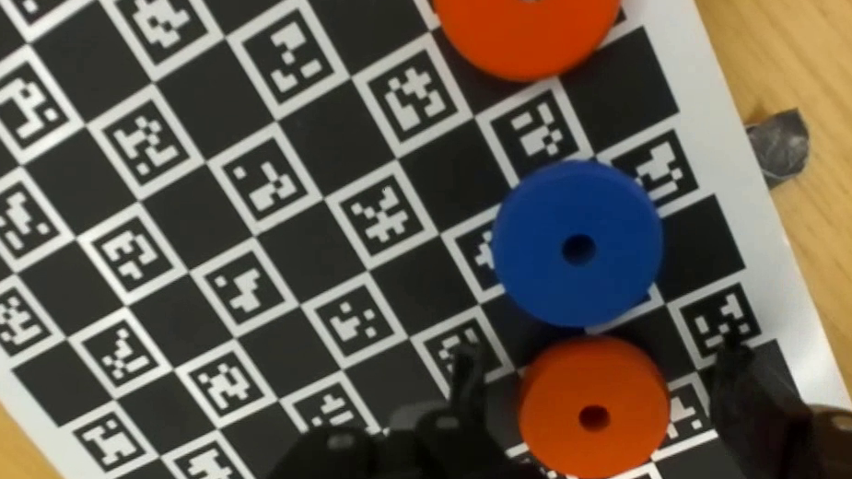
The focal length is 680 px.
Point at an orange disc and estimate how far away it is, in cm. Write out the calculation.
Pixel: (593, 386)
Endpoints: (519, 408), (670, 408)
Span in the image = 670 - 519 = 151 px
Physical span ≈ 3.6 cm
Distance = focal length × physical span / span in the image = 680 × 3.6 / 151 = 16.2 cm
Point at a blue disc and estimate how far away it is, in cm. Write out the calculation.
Pixel: (578, 216)
Endpoints: (505, 290), (648, 197)
Span in the image = √((648 - 505)² + (290 - 197)²) = 171 px
Physical span ≈ 3.7 cm
Distance = focal length × physical span / span in the image = 680 × 3.7 / 171 = 14.7 cm
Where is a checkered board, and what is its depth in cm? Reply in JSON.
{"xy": [290, 240], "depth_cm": 16.2}
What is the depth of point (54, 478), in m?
0.198
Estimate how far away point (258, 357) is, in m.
0.173
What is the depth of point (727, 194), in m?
0.151
